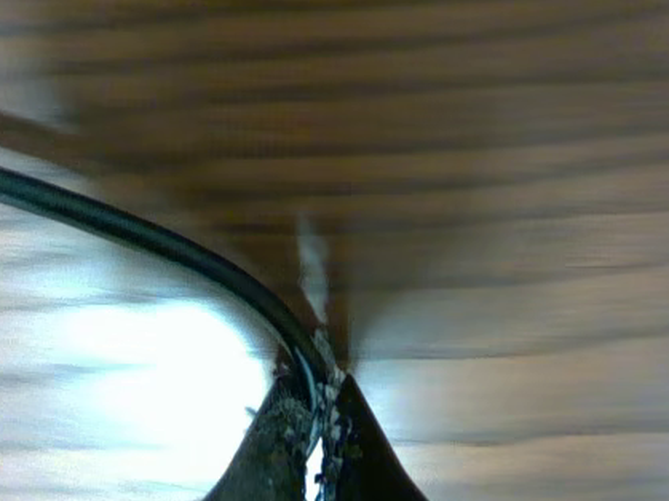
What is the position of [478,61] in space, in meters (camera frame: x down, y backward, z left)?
(-0.025, -0.068, -0.019)

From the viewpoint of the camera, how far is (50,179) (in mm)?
70

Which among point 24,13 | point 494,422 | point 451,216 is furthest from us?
point 494,422

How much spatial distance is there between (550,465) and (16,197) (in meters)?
0.117

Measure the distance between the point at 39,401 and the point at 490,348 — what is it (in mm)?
82

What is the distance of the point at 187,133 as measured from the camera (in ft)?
0.225

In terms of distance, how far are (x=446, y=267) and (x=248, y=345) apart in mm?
35

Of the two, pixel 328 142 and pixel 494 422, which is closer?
pixel 328 142

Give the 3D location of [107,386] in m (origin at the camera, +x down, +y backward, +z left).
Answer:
(0.024, -0.090, 0.040)

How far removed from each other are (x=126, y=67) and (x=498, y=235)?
2.34 inches

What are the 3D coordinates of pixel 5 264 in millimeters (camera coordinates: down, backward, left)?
(2, -76, 50)

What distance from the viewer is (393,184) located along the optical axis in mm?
76

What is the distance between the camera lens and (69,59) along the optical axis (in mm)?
62

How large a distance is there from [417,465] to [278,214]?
6.7 cm

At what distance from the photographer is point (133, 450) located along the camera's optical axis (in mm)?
100

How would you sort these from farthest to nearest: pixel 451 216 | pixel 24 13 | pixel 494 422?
pixel 494 422
pixel 451 216
pixel 24 13

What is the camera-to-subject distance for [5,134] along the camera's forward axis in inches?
2.58

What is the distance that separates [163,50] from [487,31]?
41mm

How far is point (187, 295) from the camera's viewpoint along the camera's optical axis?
81mm

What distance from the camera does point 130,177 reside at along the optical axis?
2.79 inches

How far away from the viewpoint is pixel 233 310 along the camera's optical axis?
0.083m

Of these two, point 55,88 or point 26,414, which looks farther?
point 26,414
